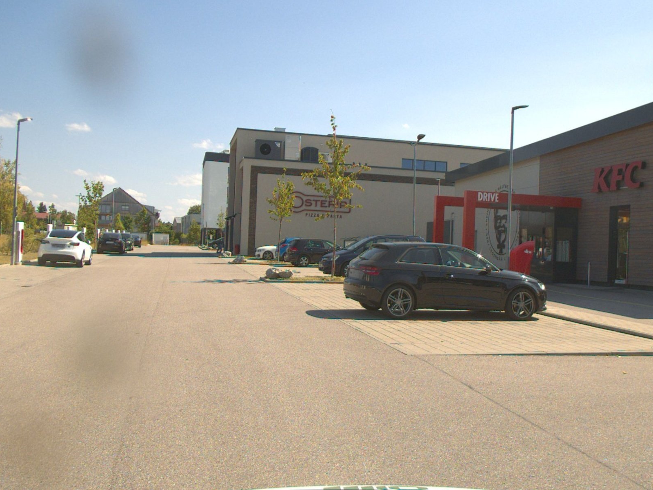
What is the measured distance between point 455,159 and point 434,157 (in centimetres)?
187

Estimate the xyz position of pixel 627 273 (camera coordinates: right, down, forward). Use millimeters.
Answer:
(11231, 1006, 24317)

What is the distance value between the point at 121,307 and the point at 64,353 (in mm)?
5740

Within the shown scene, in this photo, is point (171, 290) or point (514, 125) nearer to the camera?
point (171, 290)

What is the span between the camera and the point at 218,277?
987 inches

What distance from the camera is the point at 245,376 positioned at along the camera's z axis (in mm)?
7197

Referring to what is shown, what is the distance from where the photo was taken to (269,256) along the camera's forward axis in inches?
1726

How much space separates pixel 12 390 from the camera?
21.9ft

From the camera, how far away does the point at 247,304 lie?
49.1 ft

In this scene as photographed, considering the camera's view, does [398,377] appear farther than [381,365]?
No

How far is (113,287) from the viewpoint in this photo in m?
19.9

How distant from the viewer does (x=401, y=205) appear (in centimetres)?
5108

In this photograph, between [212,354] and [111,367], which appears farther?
[212,354]

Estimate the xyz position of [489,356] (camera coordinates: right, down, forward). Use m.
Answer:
(2.12, 1.39, 8.54)

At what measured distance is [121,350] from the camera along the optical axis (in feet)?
28.9

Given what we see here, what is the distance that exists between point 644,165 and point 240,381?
68.4 ft

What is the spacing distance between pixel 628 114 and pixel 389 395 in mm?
21395

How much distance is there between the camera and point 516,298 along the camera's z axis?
517 inches

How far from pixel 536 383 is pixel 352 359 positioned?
87.2 inches

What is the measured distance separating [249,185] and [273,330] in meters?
38.6

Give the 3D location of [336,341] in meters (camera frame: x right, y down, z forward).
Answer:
(0.14, 1.34, 9.61)

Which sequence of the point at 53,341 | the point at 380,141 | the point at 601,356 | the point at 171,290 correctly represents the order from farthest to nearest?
the point at 380,141
the point at 171,290
the point at 53,341
the point at 601,356

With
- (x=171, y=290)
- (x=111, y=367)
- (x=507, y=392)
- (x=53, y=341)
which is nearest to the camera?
(x=507, y=392)
